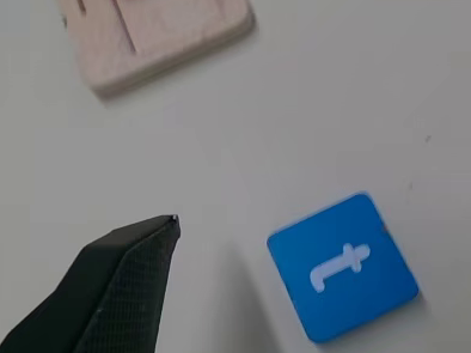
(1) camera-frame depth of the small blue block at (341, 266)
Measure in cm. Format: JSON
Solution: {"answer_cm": 12.2}
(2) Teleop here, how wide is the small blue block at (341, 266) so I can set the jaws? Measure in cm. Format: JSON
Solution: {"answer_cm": 3.0}
